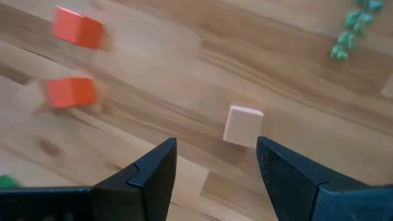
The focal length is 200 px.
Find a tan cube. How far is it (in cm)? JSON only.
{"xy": [243, 125], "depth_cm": 17.6}
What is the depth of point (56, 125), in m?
0.252
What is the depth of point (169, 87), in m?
0.215
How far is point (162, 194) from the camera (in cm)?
7.8
